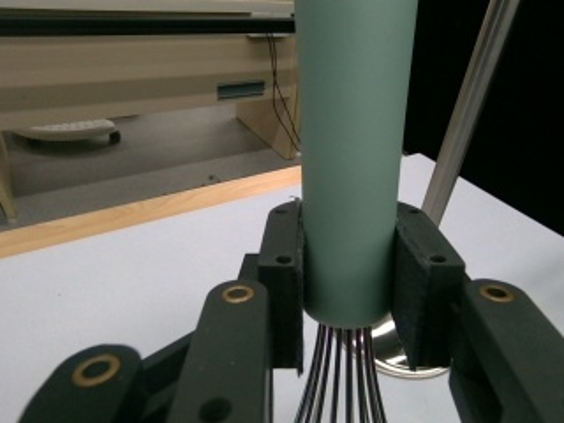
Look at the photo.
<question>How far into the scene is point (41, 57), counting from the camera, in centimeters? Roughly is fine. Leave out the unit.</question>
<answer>118</answer>
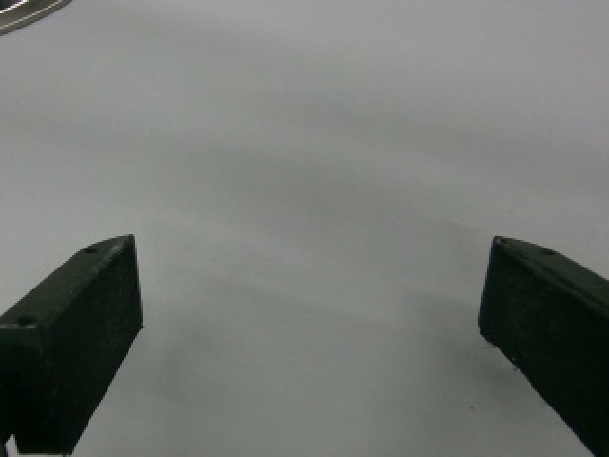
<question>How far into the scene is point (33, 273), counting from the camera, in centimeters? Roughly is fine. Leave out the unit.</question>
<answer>11</answer>
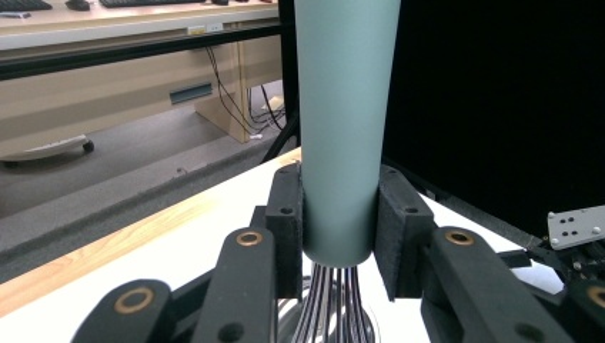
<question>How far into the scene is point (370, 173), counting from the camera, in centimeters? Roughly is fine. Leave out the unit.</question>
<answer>9</answer>
